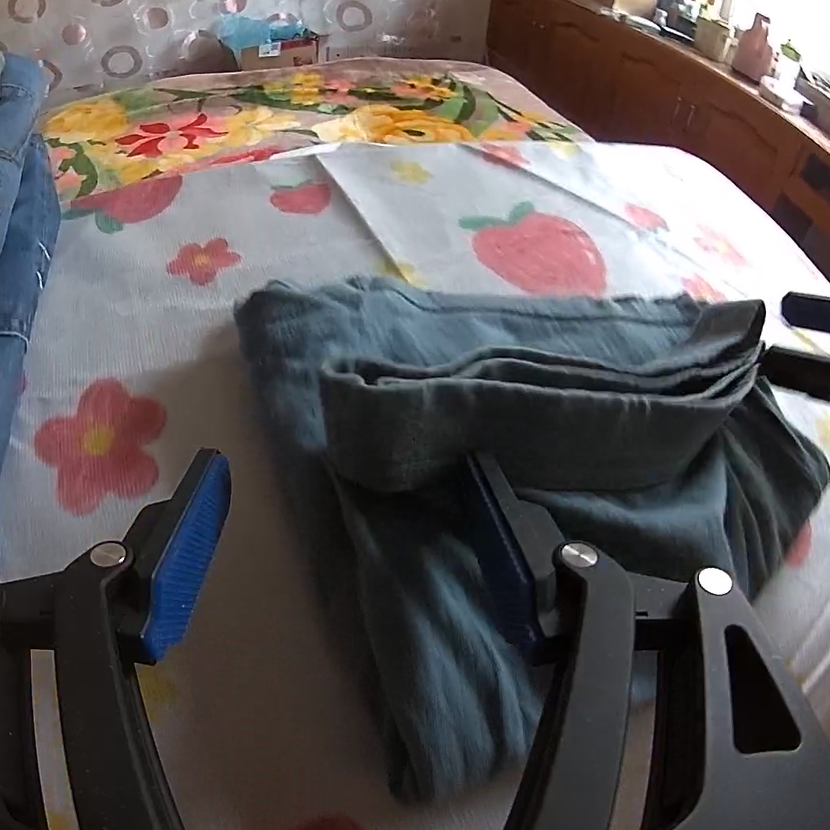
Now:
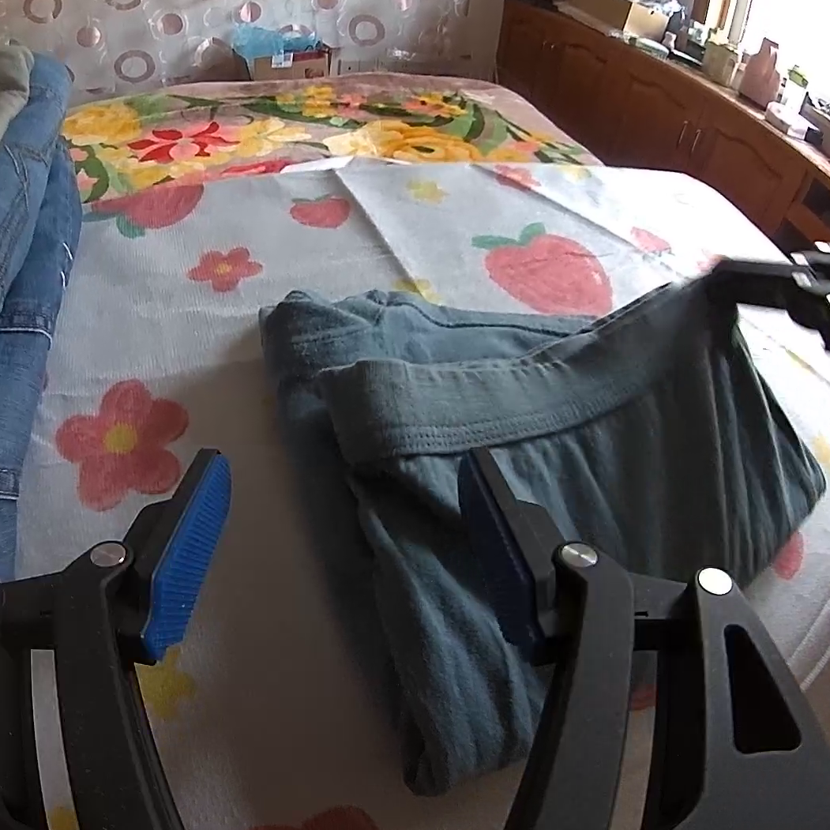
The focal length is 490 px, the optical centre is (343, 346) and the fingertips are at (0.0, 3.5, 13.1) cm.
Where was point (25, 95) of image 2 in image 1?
out of view
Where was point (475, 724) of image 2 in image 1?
[463, 736]
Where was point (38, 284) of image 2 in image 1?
[13, 286]
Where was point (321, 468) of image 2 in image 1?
[302, 464]
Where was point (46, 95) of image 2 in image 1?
[18, 94]
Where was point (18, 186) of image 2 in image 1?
out of view
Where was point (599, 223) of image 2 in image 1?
[591, 200]
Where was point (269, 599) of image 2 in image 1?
[250, 602]
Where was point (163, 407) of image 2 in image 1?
[141, 405]
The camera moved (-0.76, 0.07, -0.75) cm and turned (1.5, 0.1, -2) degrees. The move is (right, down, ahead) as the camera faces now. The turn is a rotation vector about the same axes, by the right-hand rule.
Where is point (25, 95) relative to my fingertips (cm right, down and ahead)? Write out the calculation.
In image 1: out of view, so can't triangulate
Depth by eye ~ 17.8 cm
Right of the camera ~ -15.5 cm
Down from the camera ~ -12.3 cm
Offset = (right, down, depth) - fingertips = (-15.5, -12.3, 17.8) - (0.0, 3.5, 13.1) = (-15.5, -15.8, 4.7) cm
Is that point where the fingertips would close? no
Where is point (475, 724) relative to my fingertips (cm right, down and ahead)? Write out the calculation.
In image 1: (463, 736)
Lens distortion: too large to triangulate
Depth by eye ~ 9.1 cm
Right of the camera ~ 3.3 cm
Down from the camera ~ 9.4 cm
Offset = (right, down, depth) - fingertips = (3.3, 9.4, 9.1) - (0.0, 3.5, 13.1) = (3.3, 5.9, -4.0) cm
Is that point where the fingertips would close? no
